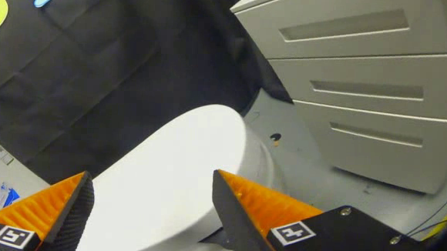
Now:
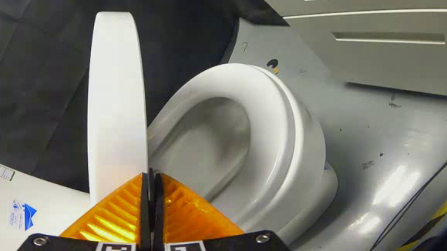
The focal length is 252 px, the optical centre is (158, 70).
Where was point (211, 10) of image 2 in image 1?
[238, 74]
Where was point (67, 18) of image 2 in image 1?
[107, 42]
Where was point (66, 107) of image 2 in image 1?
[74, 121]
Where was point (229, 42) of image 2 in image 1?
[244, 108]
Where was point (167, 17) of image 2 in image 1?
[195, 68]
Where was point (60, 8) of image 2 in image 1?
[104, 32]
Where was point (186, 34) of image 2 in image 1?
[206, 88]
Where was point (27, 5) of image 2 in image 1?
[75, 19]
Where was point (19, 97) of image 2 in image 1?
[35, 98]
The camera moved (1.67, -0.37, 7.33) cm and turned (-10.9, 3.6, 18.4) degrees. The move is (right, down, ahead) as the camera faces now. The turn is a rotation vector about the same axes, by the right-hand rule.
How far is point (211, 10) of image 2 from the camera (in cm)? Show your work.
Same point in image 1: (238, 74)
Lens distortion: too large to triangulate
Depth ≈ 119.6 cm
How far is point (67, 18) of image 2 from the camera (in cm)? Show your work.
Same point in image 1: (107, 42)
Lens distortion: too large to triangulate
Depth ≈ 101.1 cm
